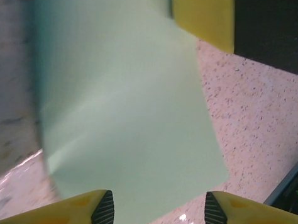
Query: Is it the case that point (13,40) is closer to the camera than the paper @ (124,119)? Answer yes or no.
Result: Yes.
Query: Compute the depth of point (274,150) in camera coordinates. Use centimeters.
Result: ~30 centimeters.
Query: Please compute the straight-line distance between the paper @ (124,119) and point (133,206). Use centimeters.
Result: ~6 centimeters.
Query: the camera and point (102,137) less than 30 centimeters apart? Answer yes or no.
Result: Yes.
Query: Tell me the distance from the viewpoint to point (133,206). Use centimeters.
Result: ~16 centimeters.
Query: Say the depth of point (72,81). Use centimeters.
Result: ~11 centimeters.
